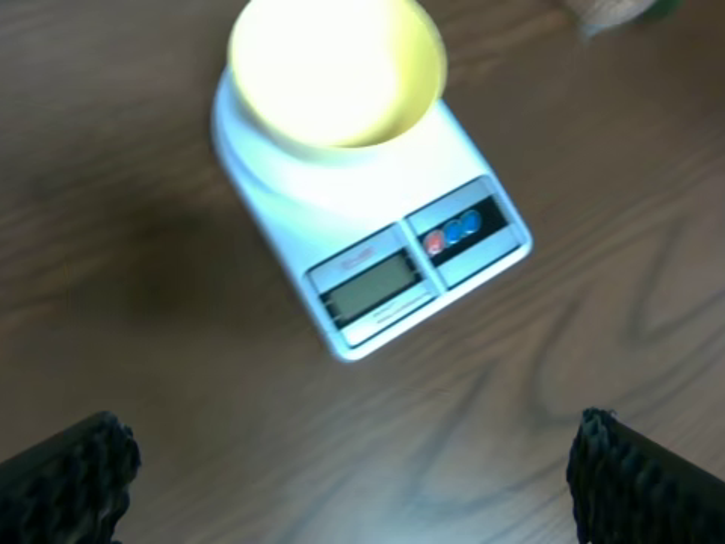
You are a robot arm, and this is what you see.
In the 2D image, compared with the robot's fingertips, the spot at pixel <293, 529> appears lower.
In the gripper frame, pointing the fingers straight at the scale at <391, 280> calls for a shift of 2.1 cm right and 6.7 cm down.
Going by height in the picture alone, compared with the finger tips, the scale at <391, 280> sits higher.
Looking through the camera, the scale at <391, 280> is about 30.6 cm away.
